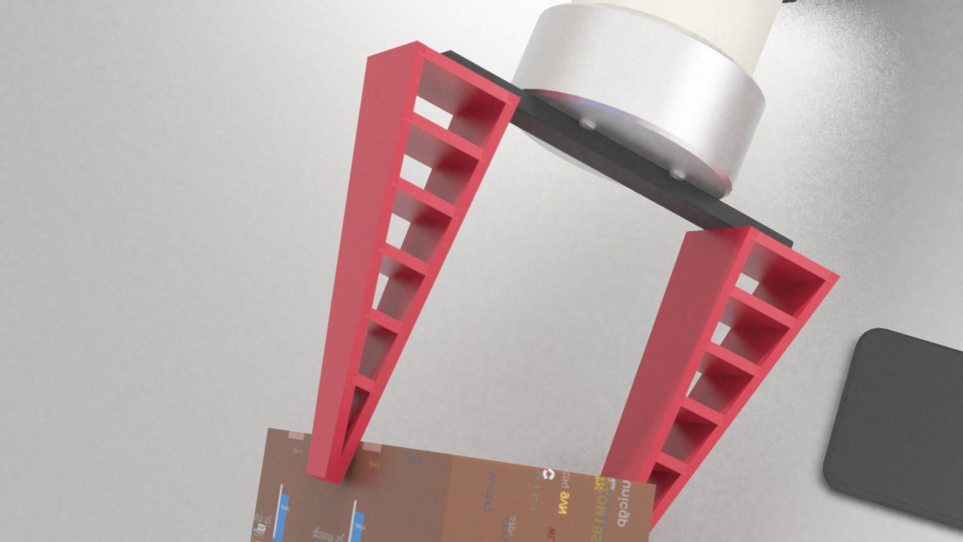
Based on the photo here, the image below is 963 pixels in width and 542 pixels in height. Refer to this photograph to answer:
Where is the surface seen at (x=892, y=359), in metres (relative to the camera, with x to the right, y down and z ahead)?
(0.169, 0.036, 0.855)

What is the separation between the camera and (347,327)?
59.9cm

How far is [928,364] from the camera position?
854 mm

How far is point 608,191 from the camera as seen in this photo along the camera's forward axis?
88.9 cm

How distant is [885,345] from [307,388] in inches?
9.41

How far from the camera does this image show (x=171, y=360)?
2.846ft

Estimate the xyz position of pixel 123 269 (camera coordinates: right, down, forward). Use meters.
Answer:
(-0.151, -0.001, 0.881)

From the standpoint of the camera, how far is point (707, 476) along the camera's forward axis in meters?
0.85

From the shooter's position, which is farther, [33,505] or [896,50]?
[896,50]

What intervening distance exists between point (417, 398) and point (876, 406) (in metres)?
0.19

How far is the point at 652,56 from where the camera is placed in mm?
608

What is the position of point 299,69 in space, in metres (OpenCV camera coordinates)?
(-0.080, -0.088, 0.909)

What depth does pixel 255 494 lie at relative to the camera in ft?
2.79

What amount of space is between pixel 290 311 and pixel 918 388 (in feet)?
0.86

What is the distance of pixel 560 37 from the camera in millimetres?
621

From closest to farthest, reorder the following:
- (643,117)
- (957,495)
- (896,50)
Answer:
(643,117)
(957,495)
(896,50)

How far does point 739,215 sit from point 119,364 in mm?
324

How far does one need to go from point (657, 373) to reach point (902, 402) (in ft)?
0.77

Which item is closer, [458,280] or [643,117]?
[643,117]

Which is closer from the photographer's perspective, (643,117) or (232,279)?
(643,117)

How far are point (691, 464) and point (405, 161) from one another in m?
0.30

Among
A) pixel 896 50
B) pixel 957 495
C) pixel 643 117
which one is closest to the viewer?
pixel 643 117

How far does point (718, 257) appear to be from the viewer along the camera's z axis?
64.6 centimetres
